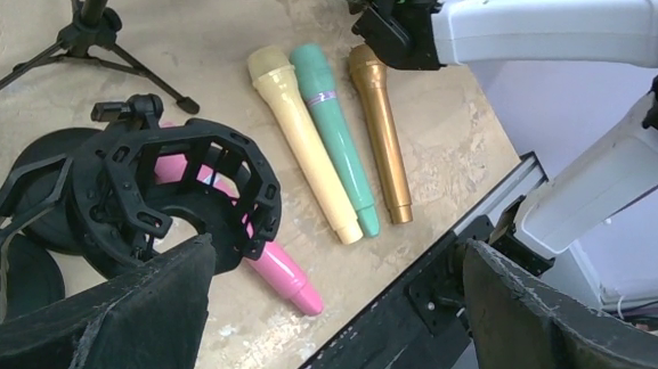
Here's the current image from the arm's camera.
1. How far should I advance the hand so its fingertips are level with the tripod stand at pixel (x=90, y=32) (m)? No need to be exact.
~0.27 m
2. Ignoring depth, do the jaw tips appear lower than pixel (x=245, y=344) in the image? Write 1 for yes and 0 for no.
0
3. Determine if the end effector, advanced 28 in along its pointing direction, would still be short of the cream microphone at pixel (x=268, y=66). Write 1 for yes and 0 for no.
0
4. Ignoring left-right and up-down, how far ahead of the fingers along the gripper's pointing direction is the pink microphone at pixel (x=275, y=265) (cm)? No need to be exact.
~16 cm
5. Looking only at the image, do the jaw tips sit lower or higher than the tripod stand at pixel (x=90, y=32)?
lower
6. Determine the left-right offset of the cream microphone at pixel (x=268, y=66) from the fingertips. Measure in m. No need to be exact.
0.09 m to the left
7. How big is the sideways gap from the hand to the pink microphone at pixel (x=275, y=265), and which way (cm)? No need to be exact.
8 cm to the left
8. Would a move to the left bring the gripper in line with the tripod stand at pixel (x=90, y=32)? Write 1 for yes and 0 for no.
1
